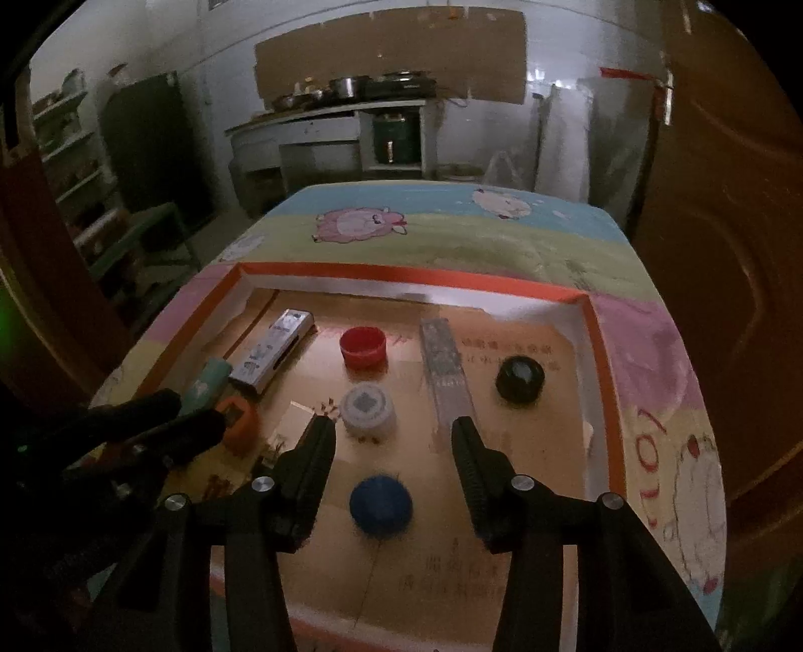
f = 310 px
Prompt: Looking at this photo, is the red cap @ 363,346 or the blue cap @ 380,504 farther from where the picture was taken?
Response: the red cap

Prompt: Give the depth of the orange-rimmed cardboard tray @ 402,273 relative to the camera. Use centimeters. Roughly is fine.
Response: 23 cm

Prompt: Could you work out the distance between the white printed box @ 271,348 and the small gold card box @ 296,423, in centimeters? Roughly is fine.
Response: 7 cm

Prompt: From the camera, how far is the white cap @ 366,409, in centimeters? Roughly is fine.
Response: 17 cm

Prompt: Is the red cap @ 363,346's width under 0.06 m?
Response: yes

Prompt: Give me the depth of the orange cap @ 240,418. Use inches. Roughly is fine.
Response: 6 in

